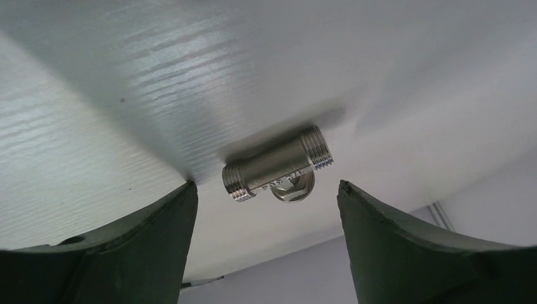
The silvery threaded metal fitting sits 129 millimetres from the camera.
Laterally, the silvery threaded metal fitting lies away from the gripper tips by 5 millimetres right.
